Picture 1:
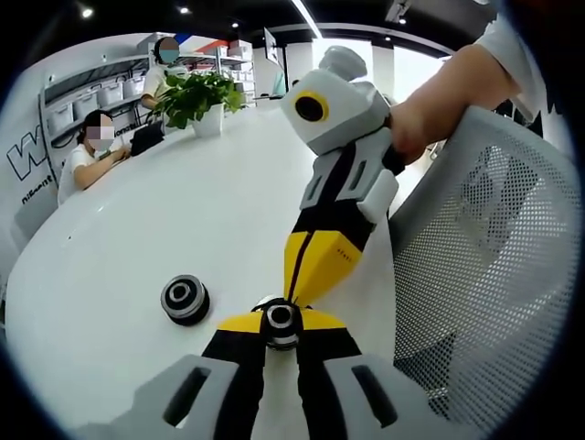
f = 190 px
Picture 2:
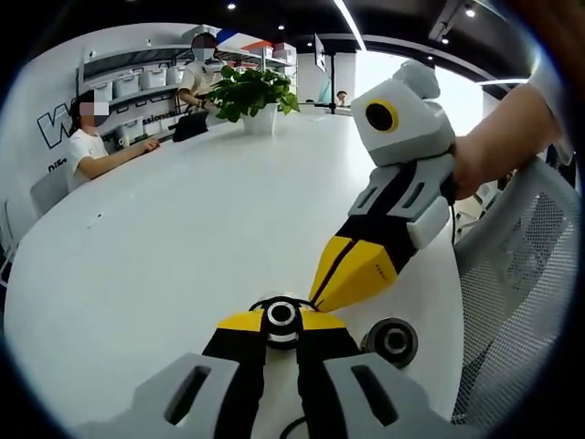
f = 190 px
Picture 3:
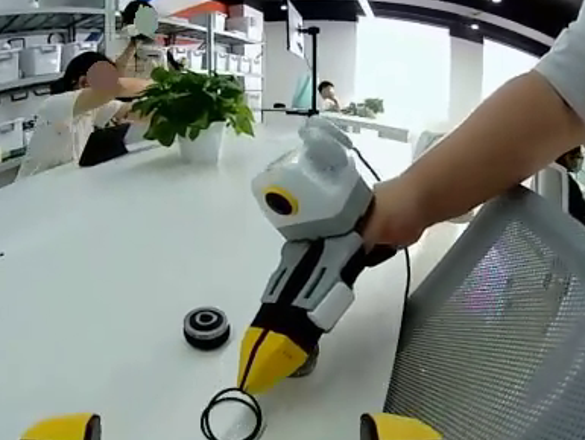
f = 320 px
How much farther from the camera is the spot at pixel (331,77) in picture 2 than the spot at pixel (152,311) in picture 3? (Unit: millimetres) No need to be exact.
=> 1199 mm.
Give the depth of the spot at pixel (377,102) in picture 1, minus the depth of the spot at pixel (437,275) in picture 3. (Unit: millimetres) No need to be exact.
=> -241 mm.
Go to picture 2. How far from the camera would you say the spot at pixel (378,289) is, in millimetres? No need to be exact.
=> 98 mm.
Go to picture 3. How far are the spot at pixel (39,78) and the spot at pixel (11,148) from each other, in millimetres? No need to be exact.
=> 538 mm.
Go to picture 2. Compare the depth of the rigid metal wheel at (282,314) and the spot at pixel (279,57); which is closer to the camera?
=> The rigid metal wheel at (282,314).
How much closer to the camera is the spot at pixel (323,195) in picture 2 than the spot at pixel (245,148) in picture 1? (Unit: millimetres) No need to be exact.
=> 177 mm.
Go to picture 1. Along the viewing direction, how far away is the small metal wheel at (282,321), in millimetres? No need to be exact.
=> 123 mm.
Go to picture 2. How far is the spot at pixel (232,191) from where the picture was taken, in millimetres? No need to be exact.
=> 309 mm.
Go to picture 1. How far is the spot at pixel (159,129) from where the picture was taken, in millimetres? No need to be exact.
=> 787 mm.
